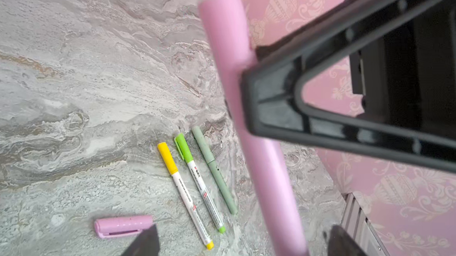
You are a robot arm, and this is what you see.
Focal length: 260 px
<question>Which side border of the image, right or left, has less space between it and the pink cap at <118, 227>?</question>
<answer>left</answer>
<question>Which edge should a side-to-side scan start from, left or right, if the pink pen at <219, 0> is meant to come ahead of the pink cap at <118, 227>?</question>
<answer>right</answer>
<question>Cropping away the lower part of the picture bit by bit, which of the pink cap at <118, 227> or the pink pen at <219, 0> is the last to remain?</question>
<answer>the pink pen</answer>
